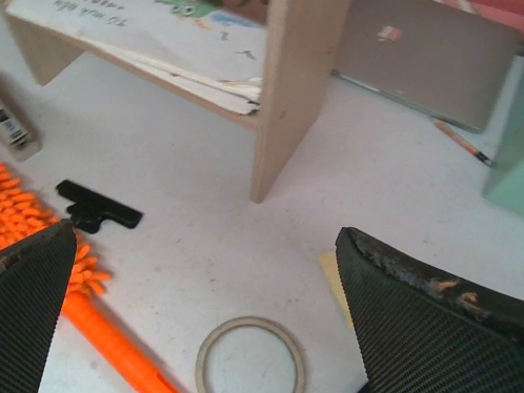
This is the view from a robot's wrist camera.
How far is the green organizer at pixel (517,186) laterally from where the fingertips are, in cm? About 30.3 centimetres right.
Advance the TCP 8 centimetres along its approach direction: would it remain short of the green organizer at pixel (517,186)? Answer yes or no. Yes
